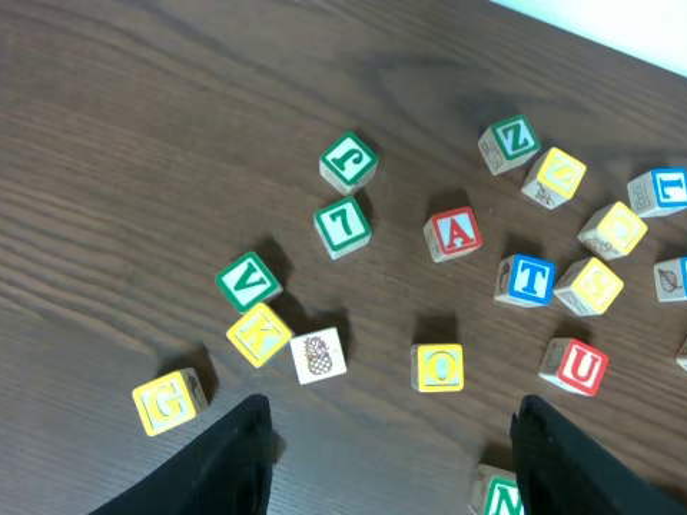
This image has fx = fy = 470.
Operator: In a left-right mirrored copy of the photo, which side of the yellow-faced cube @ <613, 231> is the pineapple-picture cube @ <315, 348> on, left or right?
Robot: Right
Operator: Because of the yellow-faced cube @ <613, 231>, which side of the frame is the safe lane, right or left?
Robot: Left
